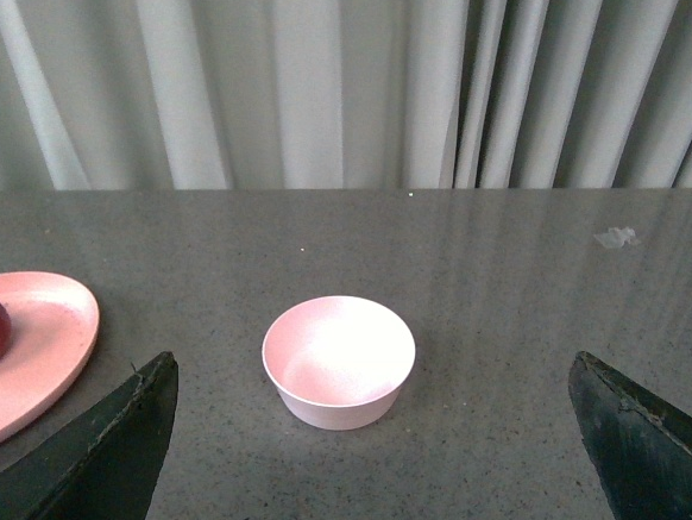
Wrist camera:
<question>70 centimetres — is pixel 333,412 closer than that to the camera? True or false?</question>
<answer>true</answer>
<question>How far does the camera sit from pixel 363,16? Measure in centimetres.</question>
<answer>about 58.7 centimetres</answer>
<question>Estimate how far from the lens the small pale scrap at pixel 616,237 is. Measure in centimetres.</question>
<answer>about 61.6 centimetres</answer>
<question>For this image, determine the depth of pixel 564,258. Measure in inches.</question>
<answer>about 22.5 inches</answer>
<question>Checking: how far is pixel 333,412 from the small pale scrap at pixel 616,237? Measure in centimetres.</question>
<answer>about 47.2 centimetres</answer>
